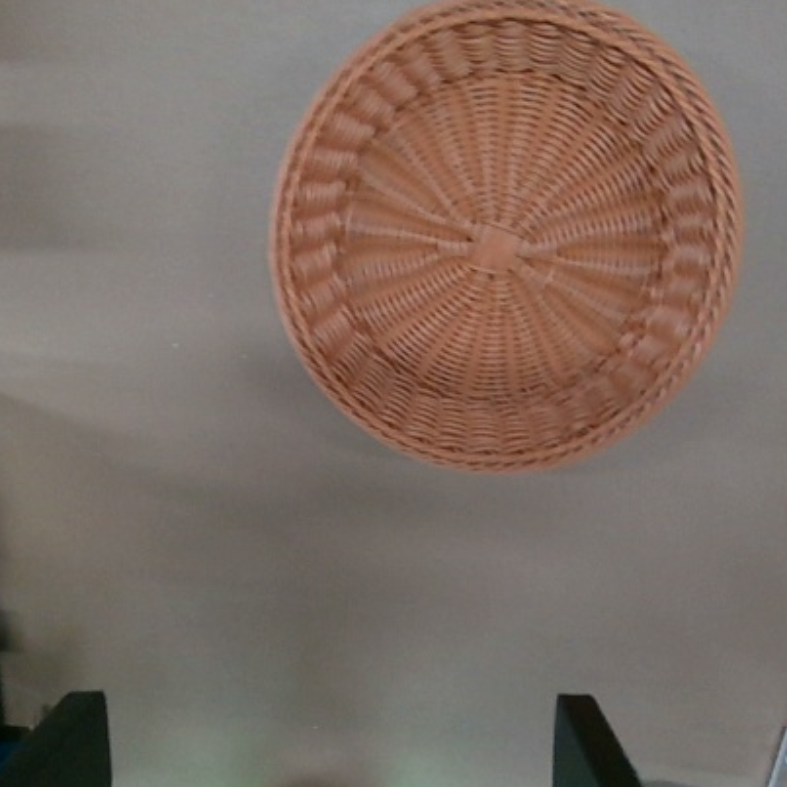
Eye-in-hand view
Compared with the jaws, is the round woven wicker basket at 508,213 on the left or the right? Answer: right
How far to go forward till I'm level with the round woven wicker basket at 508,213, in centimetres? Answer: 37
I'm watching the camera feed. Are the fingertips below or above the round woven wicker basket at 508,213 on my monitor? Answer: below
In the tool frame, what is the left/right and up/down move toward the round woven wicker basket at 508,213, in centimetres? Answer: right by 9 and up by 16
